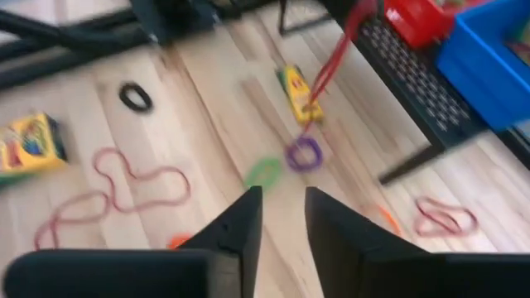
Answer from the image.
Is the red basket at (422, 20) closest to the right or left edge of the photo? right
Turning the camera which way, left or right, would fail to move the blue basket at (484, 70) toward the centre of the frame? left
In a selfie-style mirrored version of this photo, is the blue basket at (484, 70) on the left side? yes
